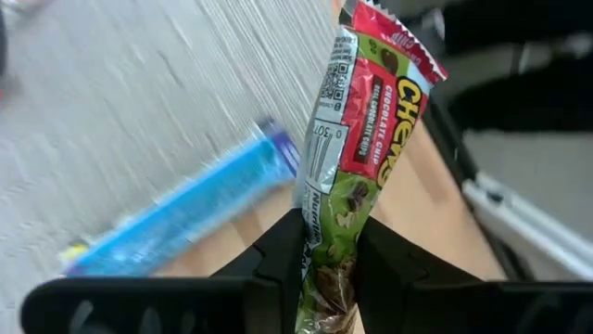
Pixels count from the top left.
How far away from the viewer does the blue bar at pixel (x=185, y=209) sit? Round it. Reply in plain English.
The camera is 17 cm from the blue bar at pixel (x=185, y=209).
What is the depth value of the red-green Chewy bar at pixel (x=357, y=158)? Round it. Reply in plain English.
Maybe 8 cm.
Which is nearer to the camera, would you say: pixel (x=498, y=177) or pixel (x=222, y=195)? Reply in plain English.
Closer: pixel (x=222, y=195)
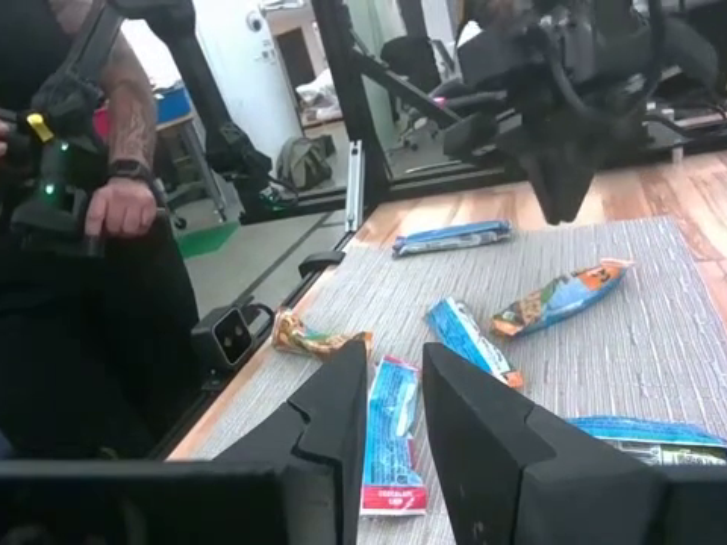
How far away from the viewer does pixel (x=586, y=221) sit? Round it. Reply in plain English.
The camera is 54 cm from pixel (x=586, y=221).
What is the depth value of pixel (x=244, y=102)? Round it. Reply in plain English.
Maybe 357 cm.
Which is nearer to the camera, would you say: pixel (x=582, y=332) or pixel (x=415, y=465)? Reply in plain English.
Closer: pixel (x=415, y=465)
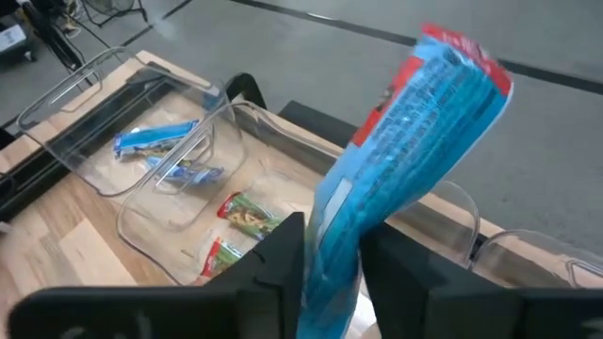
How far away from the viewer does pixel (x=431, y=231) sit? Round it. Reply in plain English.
The camera is 31 cm from pixel (x=431, y=231).
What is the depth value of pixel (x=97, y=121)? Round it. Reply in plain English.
Maybe 50 cm.
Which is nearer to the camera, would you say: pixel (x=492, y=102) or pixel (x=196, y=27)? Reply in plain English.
Closer: pixel (x=492, y=102)
